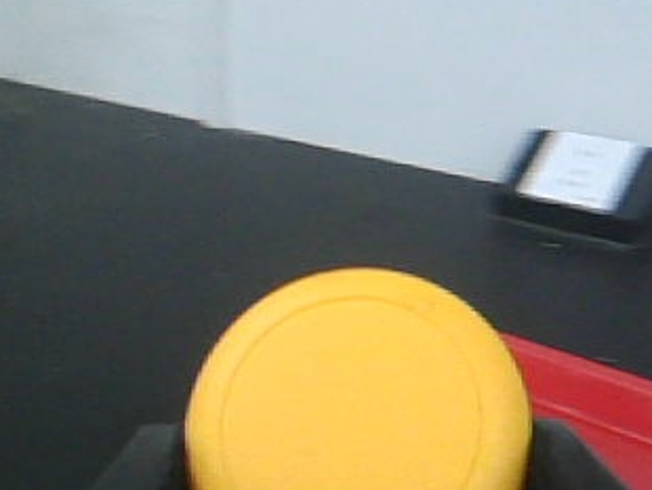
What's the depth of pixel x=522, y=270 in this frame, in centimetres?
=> ~89.8 centimetres
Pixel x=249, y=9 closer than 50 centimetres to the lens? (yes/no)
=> No
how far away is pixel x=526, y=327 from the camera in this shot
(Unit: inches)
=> ~31.6 inches
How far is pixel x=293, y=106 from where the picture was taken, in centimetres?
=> ~124.9 centimetres
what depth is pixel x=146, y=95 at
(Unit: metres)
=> ~1.394 metres
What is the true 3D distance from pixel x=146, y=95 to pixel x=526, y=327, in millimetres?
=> ~759 millimetres
